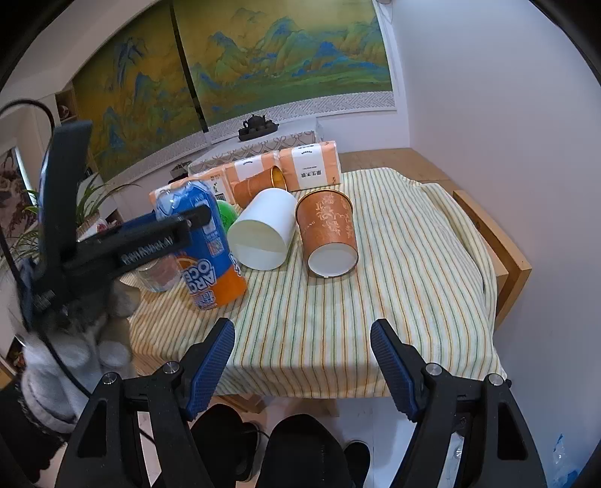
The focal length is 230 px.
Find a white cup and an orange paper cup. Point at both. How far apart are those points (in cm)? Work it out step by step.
White cup: pixel (265, 235), depth ≈ 25.6 cm
Orange paper cup: pixel (327, 233), depth ≈ 22.9 cm
Offset across the image ≈ 6.6 cm
Depth offset = 25.6 - 22.9 = 2.7 cm
Straight-line distance = √(offset across the image² + depth offset²) = √(6.6² + 2.7²) = 7.1 cm
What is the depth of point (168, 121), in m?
1.466
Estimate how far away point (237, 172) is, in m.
0.437
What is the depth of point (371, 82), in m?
1.274
